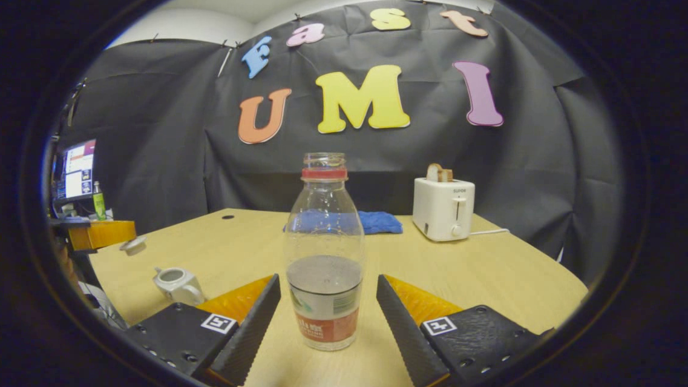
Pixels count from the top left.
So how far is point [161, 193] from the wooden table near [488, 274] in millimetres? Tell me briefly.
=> Roughly 1409 mm in a straight line.
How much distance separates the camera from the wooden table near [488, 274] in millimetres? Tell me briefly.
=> 285 mm, roughly.
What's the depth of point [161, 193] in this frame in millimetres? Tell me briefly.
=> It's 770 mm away.
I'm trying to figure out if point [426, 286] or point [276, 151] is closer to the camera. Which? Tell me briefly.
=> Pretty sure it's point [426, 286].
